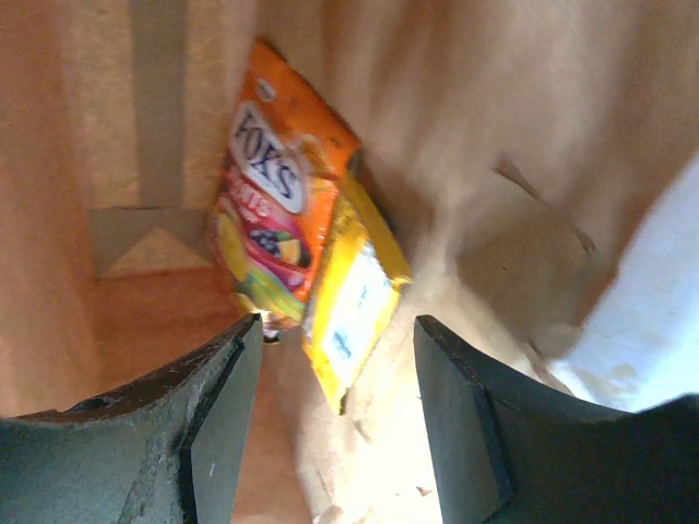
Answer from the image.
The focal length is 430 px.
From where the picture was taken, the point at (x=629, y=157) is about 103 millimeters away.
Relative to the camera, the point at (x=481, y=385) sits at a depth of 85 millimeters.
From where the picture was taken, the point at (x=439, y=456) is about 112 millimeters away.
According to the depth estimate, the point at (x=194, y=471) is 80 millimeters from the camera.
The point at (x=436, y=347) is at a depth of 115 millimeters.
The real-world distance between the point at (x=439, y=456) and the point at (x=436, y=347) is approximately 29 millimeters.
